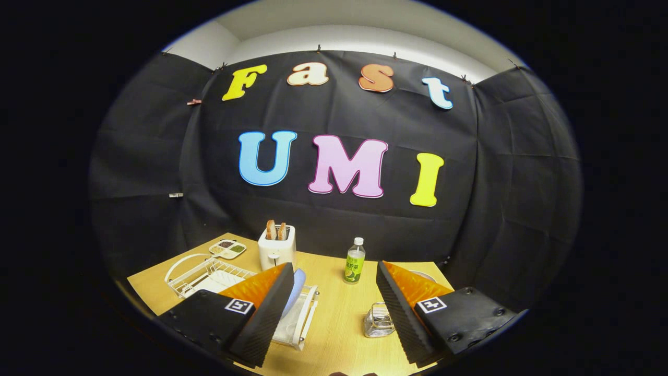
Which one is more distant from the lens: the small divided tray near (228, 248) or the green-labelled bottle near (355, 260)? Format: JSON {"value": "small divided tray"}
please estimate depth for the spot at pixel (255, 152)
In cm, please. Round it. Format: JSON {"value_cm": 75}
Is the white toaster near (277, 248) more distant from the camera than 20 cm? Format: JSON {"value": true}
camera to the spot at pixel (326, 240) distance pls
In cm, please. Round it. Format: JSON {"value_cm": 81}
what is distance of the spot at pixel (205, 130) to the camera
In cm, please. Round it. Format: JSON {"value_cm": 73}
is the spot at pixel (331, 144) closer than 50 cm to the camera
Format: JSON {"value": false}
